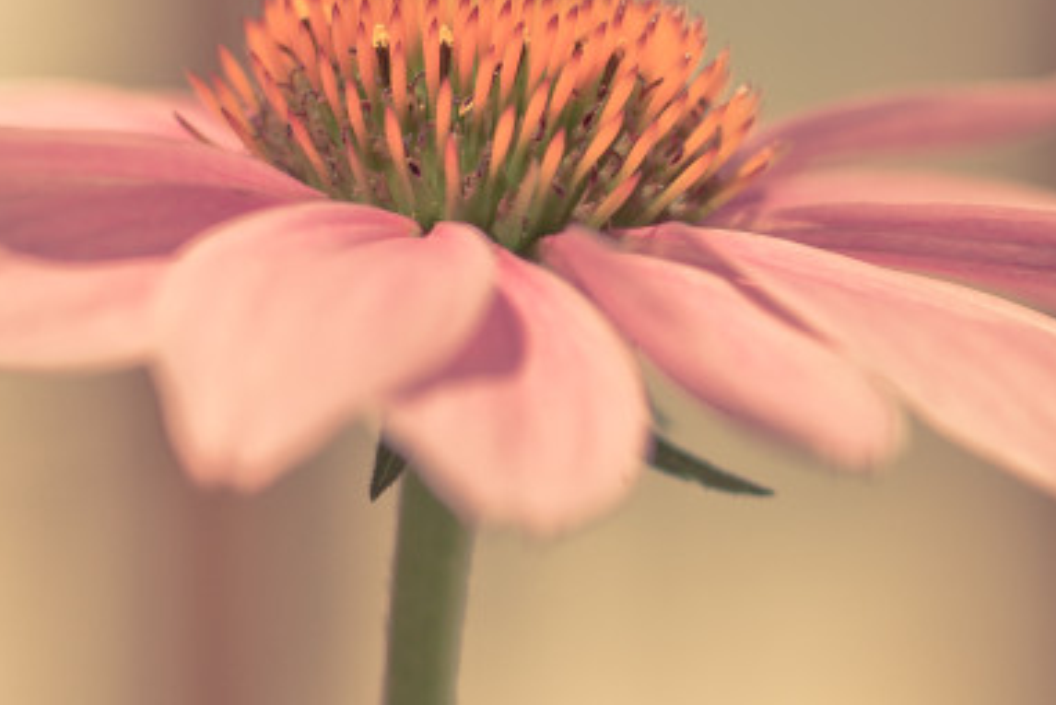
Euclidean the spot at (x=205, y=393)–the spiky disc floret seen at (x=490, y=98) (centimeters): 4.6
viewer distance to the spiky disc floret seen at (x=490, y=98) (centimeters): 17.1
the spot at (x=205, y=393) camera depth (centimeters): 13.0
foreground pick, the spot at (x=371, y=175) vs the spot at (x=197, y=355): spot at (x=197, y=355)
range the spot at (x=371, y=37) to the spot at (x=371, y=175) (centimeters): 0.9
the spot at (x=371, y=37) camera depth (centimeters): 17.4
